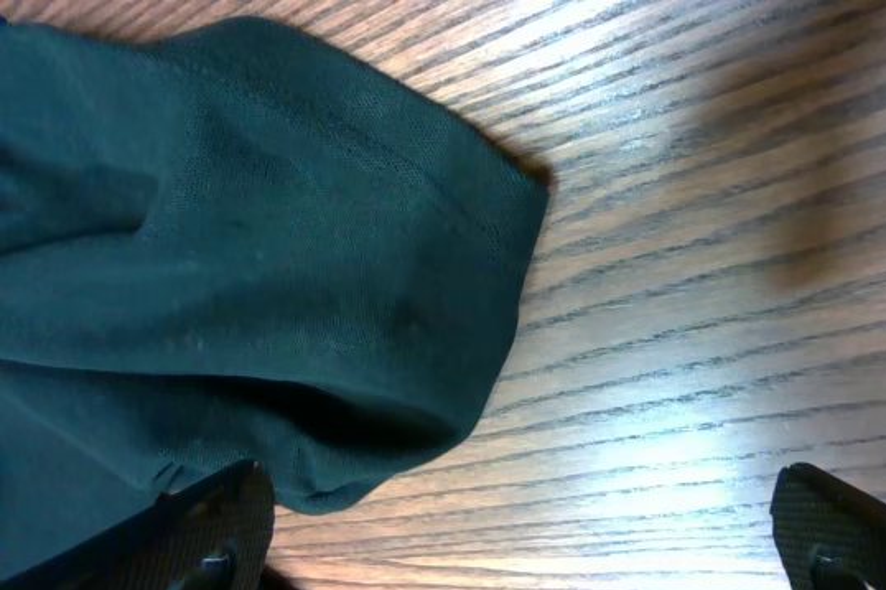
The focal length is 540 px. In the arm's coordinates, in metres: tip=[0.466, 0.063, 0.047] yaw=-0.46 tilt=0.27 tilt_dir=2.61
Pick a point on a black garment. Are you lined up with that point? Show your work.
Black garment: at (269, 223)
Spot straight below the gripper: (575, 351)
Error right in the image: about -0.081 m
Error up in the image: about 0.031 m
Image right, in the arm's axes = (cos(yaw), sin(yaw)) = (cos(-0.46), sin(-0.46)) = (0.896, -0.444)
Image up, in the arm's axes = (-sin(yaw), cos(yaw)) = (0.444, 0.896)
Move = error right * image right + error up * image up = -0.081 * (0.896, -0.444) + 0.031 * (0.444, 0.896) = (-0.059, 0.064) m
New position = tip + move = (0.466, 0.063) + (-0.059, 0.064) = (0.407, 0.127) m
Length of the move = sqrt((-0.059)^2 + 0.064^2) = 0.087 m
Lined up (within 0.02 m)? 0.087 >= 0.02, so no
